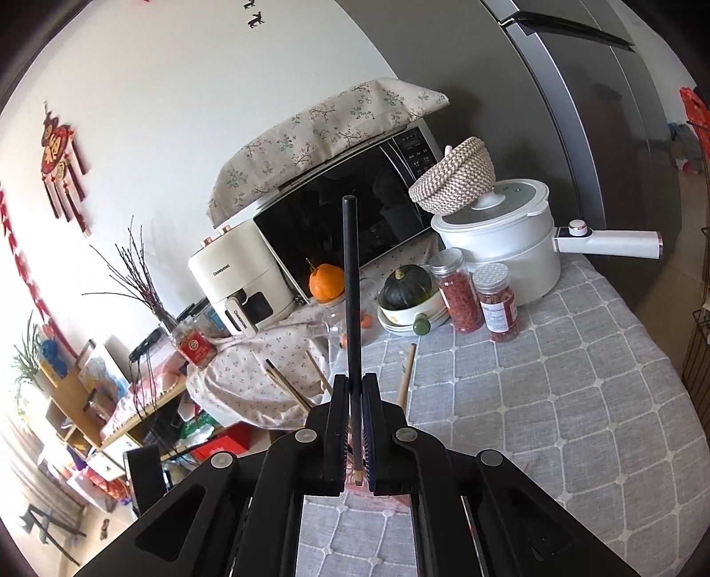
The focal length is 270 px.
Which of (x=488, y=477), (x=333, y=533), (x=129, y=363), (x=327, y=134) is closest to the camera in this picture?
(x=488, y=477)

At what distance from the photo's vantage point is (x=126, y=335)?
2.941 feet

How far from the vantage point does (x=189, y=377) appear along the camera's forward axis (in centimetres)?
73.8

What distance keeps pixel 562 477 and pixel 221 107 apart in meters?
1.196

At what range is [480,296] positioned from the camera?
1.241ft

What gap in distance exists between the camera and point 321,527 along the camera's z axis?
0.960 feet

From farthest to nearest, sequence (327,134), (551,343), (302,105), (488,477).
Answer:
(302,105) → (327,134) → (551,343) → (488,477)

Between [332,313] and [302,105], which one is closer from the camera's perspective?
[332,313]

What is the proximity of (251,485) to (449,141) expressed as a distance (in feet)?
3.003

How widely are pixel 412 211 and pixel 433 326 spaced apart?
0.951 ft

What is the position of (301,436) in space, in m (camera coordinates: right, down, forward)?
(-0.018, 0.040, 0.080)

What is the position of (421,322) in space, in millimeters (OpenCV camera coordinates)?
(109, 18, 454)

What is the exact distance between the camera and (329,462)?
74 mm

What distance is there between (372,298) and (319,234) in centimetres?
19.0

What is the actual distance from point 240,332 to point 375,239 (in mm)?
447

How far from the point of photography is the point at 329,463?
0.073 m

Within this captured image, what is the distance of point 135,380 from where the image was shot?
83.5cm

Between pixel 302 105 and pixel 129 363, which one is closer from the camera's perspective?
pixel 302 105

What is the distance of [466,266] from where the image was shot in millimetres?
414

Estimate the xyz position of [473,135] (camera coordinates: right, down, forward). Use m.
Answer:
(0.320, -0.486, 0.588)

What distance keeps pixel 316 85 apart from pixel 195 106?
432mm

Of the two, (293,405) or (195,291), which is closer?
(293,405)

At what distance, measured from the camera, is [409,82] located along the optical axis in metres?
0.630
